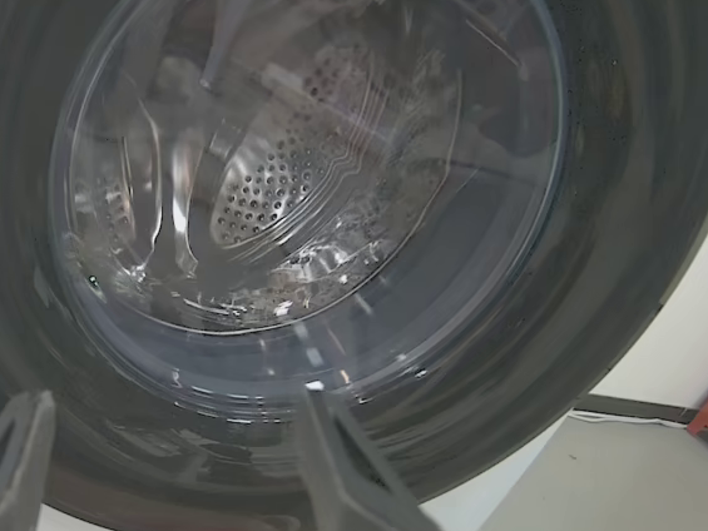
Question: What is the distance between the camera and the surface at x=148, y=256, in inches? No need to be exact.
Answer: Looks like 15 in.

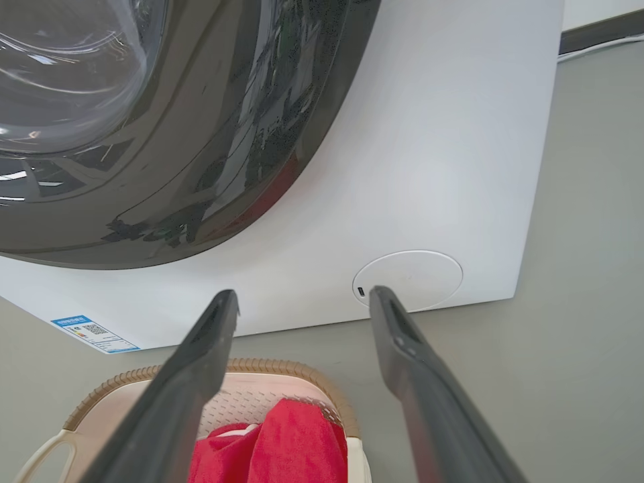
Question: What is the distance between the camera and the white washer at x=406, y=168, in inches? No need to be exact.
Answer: Looks like 10 in.

